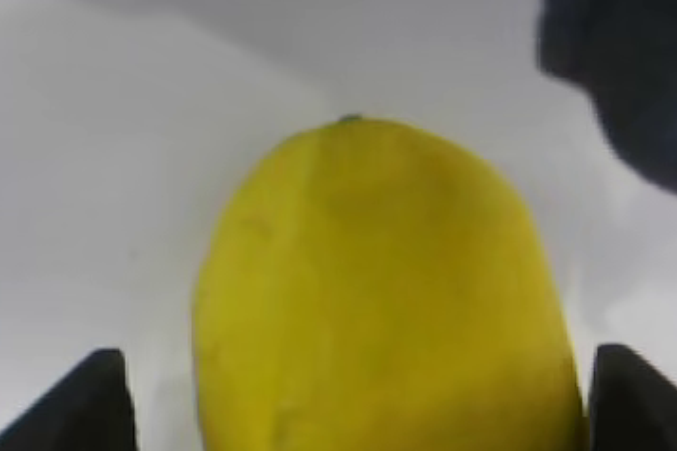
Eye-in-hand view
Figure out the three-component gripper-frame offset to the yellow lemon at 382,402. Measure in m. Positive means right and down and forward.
[+0.002, -0.012, -0.015]
